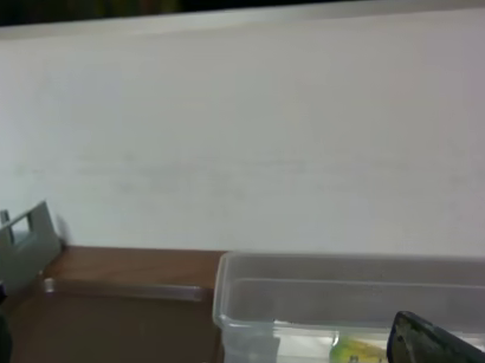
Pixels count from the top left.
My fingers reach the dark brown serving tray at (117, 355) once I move 86 mm to the left, 255 mm down and 242 mm forward.
